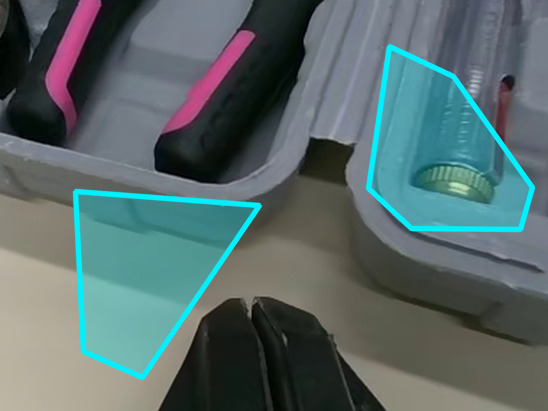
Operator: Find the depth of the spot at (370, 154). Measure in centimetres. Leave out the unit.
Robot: 9.4
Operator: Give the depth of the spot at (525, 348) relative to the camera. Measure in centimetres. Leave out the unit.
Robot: 10.1
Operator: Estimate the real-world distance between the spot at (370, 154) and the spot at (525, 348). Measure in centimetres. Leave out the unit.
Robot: 4.3
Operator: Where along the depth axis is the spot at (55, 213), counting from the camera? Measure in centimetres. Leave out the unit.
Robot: 11.2
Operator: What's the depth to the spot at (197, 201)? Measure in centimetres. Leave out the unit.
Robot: 8.9
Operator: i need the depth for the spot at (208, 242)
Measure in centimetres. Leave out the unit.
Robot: 10.9
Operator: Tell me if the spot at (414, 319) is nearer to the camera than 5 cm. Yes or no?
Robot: no
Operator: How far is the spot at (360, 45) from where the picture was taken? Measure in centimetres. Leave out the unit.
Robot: 10.7
